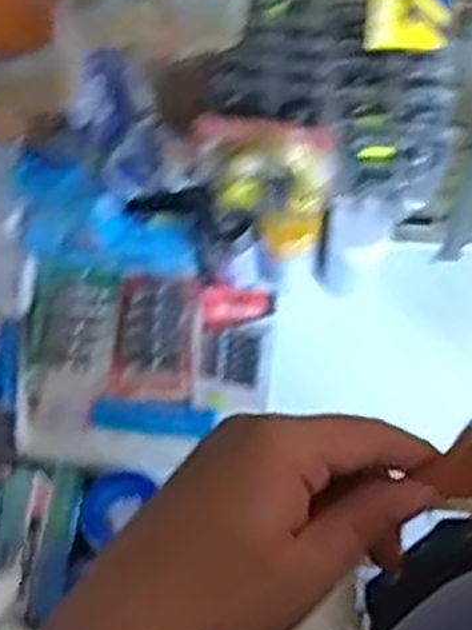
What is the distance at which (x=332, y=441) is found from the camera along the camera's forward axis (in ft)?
1.168

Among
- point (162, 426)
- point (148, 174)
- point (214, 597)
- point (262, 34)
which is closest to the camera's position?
point (214, 597)

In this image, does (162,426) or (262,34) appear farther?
(162,426)

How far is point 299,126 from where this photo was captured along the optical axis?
722mm

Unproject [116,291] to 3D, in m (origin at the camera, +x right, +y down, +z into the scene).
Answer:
(-0.135, -0.028, 1.105)

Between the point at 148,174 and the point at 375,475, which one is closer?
the point at 375,475

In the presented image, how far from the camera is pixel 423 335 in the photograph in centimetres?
112.0

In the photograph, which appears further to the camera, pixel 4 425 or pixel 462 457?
pixel 4 425

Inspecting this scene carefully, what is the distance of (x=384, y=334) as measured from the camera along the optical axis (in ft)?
3.656

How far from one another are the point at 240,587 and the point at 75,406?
2.553 ft

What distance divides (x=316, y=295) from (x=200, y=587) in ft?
2.610

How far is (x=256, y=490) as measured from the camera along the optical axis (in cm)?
33.4

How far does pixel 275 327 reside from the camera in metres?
1.108

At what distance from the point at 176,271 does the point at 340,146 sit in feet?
1.357

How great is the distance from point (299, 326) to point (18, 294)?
31.8 centimetres

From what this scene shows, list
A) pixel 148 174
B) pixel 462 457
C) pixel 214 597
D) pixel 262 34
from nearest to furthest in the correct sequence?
pixel 214 597 → pixel 462 457 → pixel 262 34 → pixel 148 174

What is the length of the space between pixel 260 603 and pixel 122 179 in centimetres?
59.4

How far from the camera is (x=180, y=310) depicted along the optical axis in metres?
1.119

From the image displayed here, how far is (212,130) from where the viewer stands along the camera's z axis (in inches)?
29.06

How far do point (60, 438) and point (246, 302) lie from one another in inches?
10.11

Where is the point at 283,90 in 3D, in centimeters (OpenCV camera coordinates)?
(3.6, -17.2, 71.1)

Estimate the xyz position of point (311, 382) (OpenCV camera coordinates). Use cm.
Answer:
(8.9, 7.9, 111.2)

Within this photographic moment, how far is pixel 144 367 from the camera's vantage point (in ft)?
3.614
